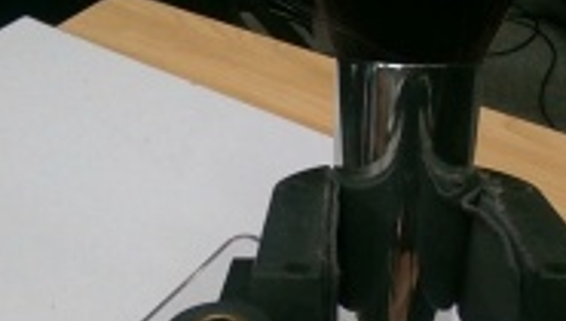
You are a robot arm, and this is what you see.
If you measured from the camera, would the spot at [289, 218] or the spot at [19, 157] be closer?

The spot at [289, 218]

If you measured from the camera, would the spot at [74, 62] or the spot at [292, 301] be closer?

The spot at [292, 301]

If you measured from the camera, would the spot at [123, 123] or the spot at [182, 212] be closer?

The spot at [182, 212]

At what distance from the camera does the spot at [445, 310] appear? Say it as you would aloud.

Ten centimetres

